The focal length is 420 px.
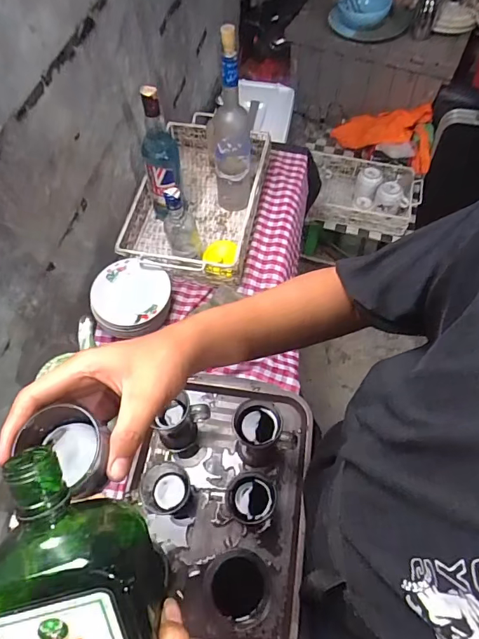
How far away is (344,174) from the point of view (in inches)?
61.29

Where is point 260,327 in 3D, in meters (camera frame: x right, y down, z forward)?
(0.020, 0.007, 0.393)

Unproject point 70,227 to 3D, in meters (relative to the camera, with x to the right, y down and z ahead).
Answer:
(-0.296, -0.162, 0.747)

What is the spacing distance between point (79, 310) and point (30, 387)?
1.802 ft

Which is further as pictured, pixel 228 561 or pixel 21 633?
pixel 228 561

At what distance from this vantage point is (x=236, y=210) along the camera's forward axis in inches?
39.31

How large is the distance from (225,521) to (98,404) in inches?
18.65

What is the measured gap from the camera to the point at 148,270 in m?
0.839

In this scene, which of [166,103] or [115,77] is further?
[166,103]

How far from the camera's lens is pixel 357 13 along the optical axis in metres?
1.542

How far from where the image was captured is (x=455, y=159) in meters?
1.492

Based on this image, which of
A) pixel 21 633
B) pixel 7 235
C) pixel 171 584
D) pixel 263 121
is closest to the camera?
pixel 21 633

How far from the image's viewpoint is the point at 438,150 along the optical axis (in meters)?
1.480

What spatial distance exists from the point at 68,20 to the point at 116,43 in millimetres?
226

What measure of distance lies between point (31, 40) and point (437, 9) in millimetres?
1481

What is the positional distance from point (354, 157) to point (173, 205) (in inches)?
40.62

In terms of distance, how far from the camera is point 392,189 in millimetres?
1375

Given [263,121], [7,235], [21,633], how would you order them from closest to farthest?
[21,633] → [7,235] → [263,121]

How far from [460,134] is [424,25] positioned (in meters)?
0.412

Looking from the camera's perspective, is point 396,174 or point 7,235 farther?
point 396,174

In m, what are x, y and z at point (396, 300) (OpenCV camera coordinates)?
(0.144, -0.018, 0.392)

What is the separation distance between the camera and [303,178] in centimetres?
106.0

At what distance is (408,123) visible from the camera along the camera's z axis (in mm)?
1576
